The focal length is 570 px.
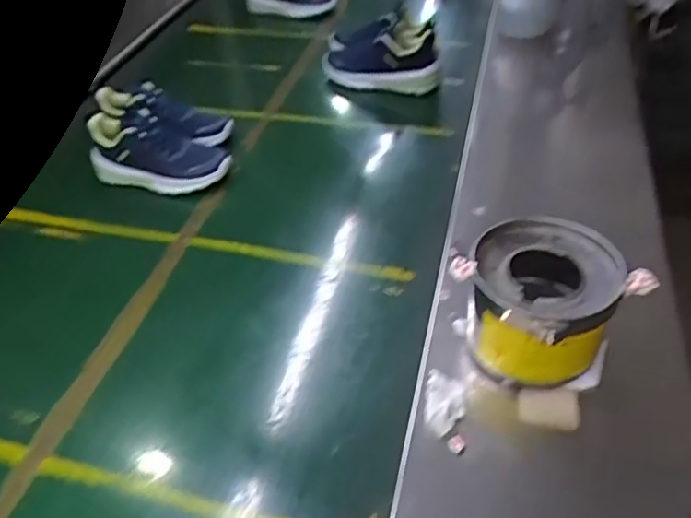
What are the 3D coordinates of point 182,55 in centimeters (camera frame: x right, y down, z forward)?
(-40.9, -51.1, 142.6)

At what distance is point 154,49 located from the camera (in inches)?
56.60

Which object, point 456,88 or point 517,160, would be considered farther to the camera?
point 517,160

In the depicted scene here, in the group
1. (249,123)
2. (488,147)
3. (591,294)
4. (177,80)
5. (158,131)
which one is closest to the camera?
(591,294)

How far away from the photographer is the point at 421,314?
27.53 inches

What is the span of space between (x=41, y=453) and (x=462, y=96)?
0.908m

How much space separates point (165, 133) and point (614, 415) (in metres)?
0.736

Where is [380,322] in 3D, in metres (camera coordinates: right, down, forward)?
(0.043, 0.077, 0.694)

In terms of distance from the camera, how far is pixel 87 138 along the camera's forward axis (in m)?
0.887

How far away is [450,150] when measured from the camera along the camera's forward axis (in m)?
0.973

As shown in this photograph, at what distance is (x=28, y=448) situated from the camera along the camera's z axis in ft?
1.960

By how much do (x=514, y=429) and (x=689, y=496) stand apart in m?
0.168

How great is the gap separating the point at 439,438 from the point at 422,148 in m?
0.594

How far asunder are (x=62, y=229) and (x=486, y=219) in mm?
619

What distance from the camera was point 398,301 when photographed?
71.2 centimetres

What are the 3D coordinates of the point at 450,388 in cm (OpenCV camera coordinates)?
(10.6, 13.1, 57.5)

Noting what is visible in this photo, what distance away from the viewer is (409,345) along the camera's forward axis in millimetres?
681

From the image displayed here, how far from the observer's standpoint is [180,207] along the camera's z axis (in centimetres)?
89.9

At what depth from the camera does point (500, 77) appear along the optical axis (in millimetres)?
1301

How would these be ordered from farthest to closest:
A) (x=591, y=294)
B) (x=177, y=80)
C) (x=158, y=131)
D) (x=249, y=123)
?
(x=177, y=80) > (x=249, y=123) > (x=158, y=131) > (x=591, y=294)

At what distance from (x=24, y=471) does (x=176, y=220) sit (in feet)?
1.451

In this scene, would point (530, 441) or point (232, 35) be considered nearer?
point (530, 441)

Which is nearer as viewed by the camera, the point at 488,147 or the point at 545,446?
the point at 545,446
